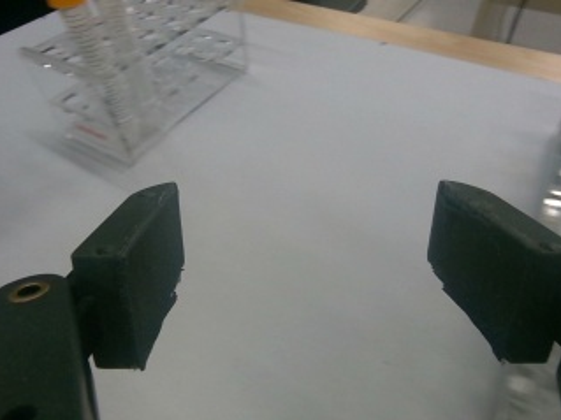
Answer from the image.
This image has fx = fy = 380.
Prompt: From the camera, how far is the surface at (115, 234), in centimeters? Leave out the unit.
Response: 7.5

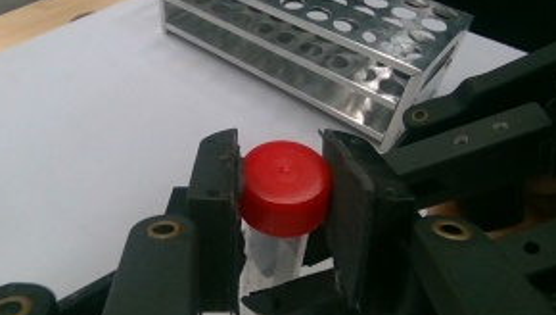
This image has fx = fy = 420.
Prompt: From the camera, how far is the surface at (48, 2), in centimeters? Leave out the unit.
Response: 45.7

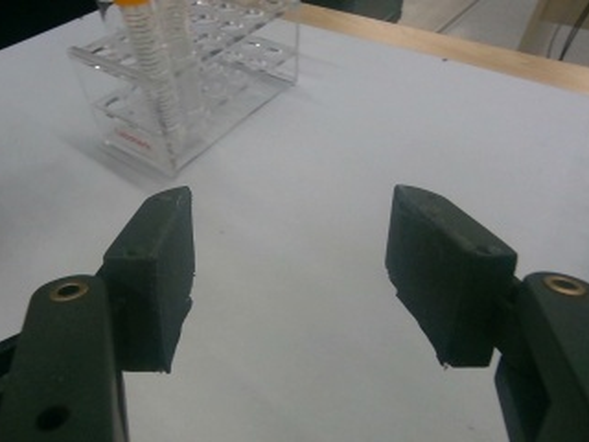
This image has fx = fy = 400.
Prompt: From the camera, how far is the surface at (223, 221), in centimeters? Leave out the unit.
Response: 24.6

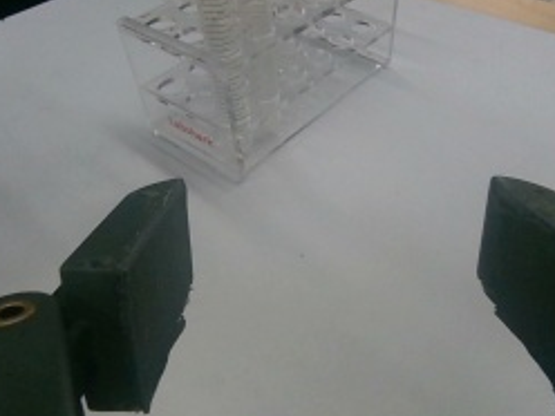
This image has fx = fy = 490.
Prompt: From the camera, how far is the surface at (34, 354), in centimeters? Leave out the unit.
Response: 6.2

